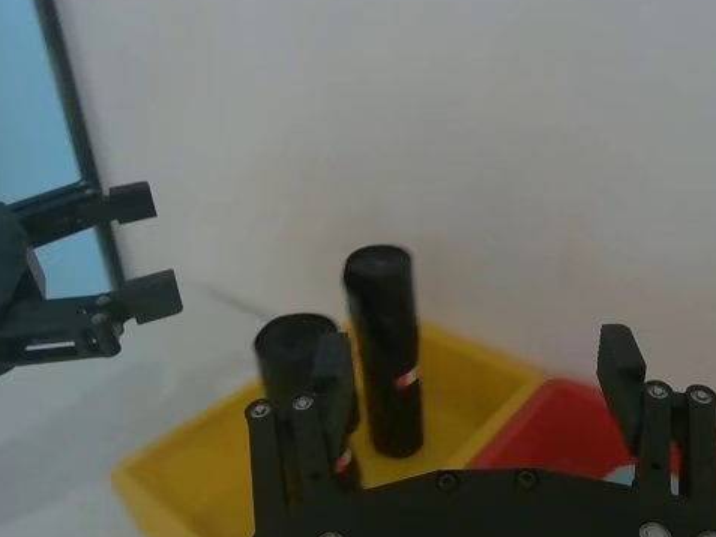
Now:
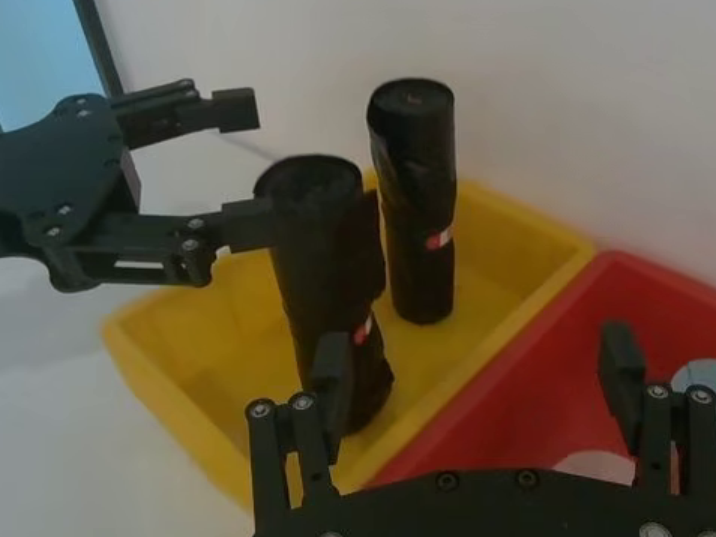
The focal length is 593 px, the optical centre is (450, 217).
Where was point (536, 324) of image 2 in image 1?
[491, 447]
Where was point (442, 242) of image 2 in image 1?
[409, 381]
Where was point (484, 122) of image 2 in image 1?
[440, 275]
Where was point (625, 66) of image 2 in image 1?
[546, 228]
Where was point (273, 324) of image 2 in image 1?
hidden
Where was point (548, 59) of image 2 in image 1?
[487, 223]
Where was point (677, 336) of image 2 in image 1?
[615, 451]
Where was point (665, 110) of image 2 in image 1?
[581, 260]
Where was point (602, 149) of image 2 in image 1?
[537, 293]
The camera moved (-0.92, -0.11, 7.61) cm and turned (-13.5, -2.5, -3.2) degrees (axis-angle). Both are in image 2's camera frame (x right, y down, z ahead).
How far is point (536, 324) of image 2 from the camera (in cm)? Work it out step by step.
Match in image 1: (491, 447)
Lens distortion: small
Corrected for the turn = (491, 447) rotated by (13.5, 2.5, 3.2) degrees = (506, 300)
Shift in x = 506 - 536 = -30 px
Pixels from centre = 506 - 450 = 56 px
Depth = (focal length · move right - pixels from centre · move ahead) / shift = (593 · (-0.92) - 56 · 7.61) / (-30) = (-545.56 - 426.16) / (-30) = -971.72 / (-30) = 32.4 cm
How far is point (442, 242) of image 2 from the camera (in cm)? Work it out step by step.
Match in image 1: (409, 381)
Lens distortion: small
Corrected for the turn = (409, 381) rotated by (13.5, 2.5, 3.2) degrees = (431, 235)
Shift in x = 431 - 442 = -11 px
Pixels from centre = 431 - 450 = -19 px
Depth = (focal length · move right - pixels from centre · move ahead) / shift = (593 · (-0.92) - (-19) · 7.61) / (-11) = (-545.56 - (-144.59)) / (-11) = -400.97 / (-11) = 36.5 cm
